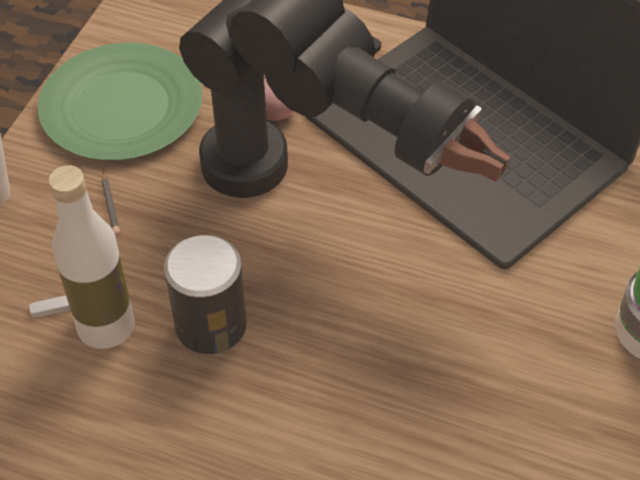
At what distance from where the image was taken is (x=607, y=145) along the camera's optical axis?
1351mm

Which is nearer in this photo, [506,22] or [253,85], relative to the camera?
[253,85]

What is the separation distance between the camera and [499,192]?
131.5cm

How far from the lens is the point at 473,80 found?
1424 millimetres

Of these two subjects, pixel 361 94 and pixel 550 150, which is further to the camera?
pixel 550 150

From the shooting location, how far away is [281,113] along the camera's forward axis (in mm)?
1372

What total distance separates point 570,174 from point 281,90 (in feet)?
1.228

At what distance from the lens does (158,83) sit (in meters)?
1.436

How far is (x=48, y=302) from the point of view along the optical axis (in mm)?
1231

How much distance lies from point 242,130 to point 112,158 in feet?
0.573

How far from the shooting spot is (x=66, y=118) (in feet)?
4.575

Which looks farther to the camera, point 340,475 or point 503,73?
point 503,73

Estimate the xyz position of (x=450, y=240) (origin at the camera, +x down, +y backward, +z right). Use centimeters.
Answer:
(0.1, -128.9, 14.2)

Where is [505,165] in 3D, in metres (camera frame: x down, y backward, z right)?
(-0.068, -1.084, 0.170)

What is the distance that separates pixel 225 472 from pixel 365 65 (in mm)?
407

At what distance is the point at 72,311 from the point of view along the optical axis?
117.2 centimetres

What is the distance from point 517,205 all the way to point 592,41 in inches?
7.74

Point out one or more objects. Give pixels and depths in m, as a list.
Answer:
- pencil (110, 205): 1.314 m
- laptop (532, 110): 1.391 m
